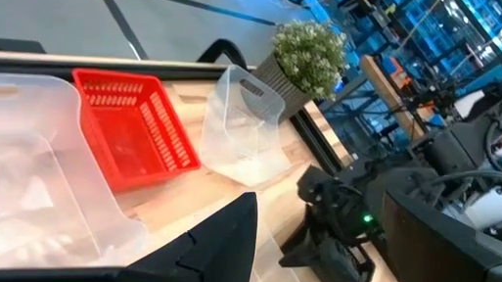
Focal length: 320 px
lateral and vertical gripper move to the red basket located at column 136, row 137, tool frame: Left 229 millimetres, then down 78 millimetres.
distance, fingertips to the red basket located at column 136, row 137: 408 millimetres.
